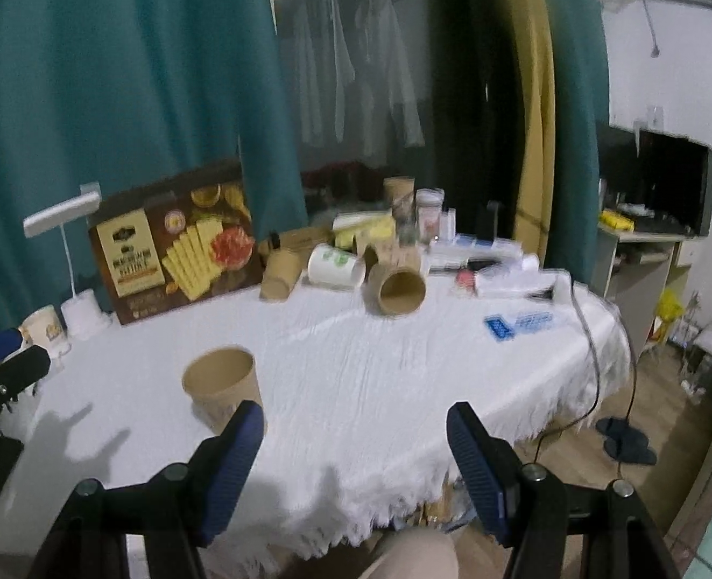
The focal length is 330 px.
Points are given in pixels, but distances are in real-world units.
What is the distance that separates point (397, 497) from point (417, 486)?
0.024 meters

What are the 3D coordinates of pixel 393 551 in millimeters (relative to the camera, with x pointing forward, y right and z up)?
(303, 47, -313)

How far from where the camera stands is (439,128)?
1.245m

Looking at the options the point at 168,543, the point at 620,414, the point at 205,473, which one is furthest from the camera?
the point at 620,414

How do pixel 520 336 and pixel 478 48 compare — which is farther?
pixel 478 48

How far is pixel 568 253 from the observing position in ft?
3.138

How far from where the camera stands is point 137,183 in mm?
583

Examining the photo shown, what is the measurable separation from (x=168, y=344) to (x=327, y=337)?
278 mm

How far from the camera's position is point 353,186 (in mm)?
1214

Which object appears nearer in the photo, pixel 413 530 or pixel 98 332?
pixel 413 530

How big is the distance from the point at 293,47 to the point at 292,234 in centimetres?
69.1

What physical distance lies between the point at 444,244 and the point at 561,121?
66.9cm

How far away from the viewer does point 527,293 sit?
1.627 feet

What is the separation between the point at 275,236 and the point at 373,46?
1076 mm

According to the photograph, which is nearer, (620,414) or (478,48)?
(478,48)

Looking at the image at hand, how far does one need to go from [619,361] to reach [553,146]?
762 mm

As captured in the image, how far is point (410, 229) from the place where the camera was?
76.6cm

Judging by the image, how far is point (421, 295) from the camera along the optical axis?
0.495 m

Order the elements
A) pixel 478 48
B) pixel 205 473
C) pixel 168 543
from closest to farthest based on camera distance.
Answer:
1. pixel 168 543
2. pixel 205 473
3. pixel 478 48

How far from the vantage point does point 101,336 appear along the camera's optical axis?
0.528m

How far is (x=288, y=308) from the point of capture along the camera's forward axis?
552 mm

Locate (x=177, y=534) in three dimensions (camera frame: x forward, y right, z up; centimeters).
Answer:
(4.7, -3.7, -5.0)

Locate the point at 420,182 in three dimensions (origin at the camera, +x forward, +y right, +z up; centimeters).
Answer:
(142.0, 28.7, 48.6)
